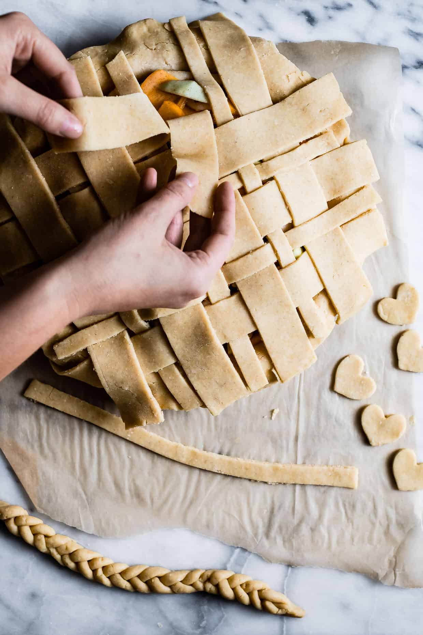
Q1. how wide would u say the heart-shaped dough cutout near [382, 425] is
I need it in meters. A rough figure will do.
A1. 0.03

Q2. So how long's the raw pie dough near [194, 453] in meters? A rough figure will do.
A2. 0.26

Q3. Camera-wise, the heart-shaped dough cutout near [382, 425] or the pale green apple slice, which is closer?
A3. pale green apple slice

